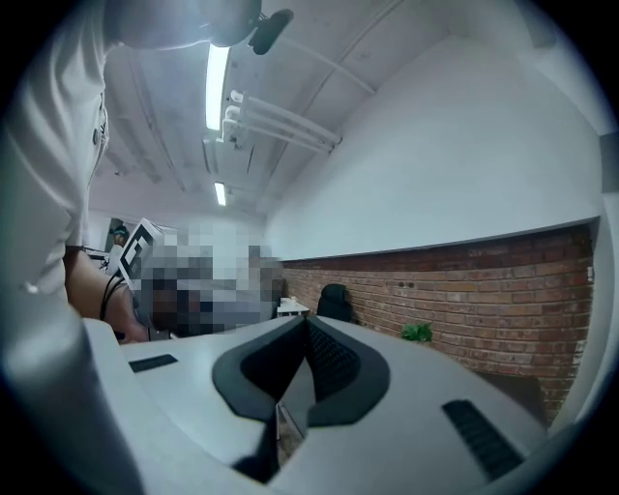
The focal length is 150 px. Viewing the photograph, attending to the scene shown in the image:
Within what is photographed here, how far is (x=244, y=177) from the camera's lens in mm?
2864

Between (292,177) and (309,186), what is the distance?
91.4cm

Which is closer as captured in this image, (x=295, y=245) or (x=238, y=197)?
(x=295, y=245)

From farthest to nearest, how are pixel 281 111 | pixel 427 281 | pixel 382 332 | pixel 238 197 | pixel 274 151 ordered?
pixel 238 197 → pixel 274 151 → pixel 281 111 → pixel 382 332 → pixel 427 281

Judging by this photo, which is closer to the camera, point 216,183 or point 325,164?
point 325,164

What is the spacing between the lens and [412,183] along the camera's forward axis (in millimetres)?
774

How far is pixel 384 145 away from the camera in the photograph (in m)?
0.98

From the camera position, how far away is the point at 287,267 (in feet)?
9.19

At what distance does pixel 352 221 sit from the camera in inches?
48.58

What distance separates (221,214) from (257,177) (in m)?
2.19

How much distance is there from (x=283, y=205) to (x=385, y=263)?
8.763 ft

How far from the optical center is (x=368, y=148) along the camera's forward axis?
3.755 feet

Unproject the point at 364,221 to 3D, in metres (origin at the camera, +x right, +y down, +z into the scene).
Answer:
(0.425, -0.184, 1.117)

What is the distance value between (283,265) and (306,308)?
1.34 m

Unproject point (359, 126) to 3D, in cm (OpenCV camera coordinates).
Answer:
(51.9, -127.3, 126.7)

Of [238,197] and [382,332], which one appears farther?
[238,197]

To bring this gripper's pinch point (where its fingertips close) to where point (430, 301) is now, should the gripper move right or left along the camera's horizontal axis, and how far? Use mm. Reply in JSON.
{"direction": "right", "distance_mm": 723}

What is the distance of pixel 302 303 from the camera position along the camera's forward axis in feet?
6.82

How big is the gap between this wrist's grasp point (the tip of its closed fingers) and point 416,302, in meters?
1.00

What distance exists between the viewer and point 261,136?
1908 millimetres

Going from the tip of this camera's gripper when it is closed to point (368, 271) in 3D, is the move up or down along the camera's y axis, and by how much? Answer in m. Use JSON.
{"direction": "down", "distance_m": 0.168}

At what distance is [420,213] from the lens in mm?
724

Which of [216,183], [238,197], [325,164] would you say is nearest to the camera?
[325,164]

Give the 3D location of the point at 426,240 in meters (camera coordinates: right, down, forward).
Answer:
(0.633, -0.025, 0.680)

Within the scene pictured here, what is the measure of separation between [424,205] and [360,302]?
892 mm

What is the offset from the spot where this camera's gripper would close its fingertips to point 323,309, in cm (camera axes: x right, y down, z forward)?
(13.7, 61.0, 130.4)

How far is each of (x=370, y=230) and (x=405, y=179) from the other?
43.5 centimetres
